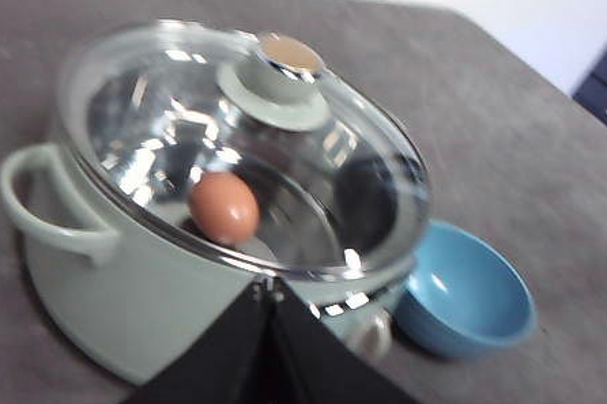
Suppose the image is a map with north at the top. Is the lid north of the brown egg seen at column 225, row 211?
=> yes
From the viewpoint of someone looking back toward the camera, is the lid on their left or right?
=> right
If this photo were rotated a quarter turn clockwise, which part would the lid end up in, bottom or top?
=> top
